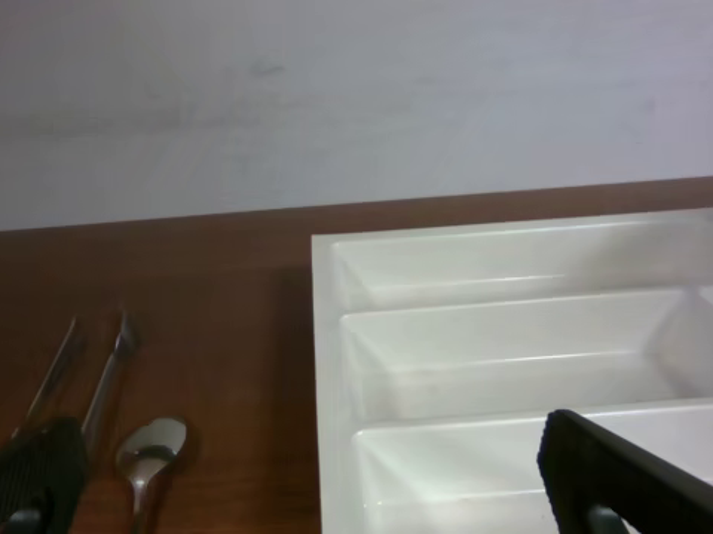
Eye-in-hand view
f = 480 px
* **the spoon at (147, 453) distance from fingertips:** 24 cm
